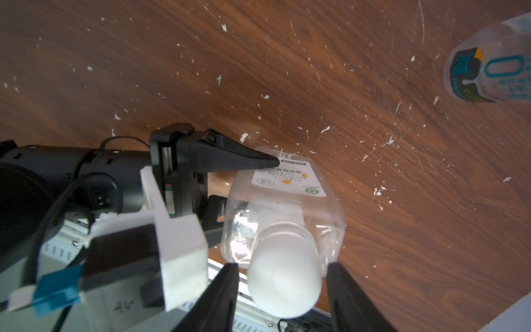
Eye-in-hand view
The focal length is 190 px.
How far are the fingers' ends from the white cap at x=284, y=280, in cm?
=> 0.6cm
